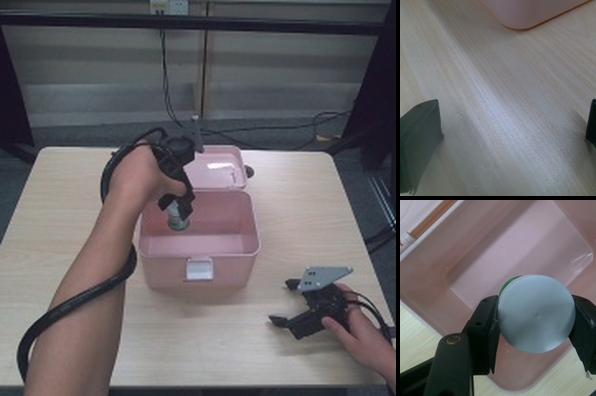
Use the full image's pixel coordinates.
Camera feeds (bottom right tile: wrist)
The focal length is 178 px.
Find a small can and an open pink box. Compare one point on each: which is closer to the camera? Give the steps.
Small can: at (535, 320), depth ≈ 8.9 cm
Open pink box: at (418, 307), depth ≈ 15.3 cm
Comparison: 8.9 < 15.3
Answer: small can
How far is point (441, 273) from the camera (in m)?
0.257
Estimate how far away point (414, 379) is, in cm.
6.3
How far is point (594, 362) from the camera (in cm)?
7.6
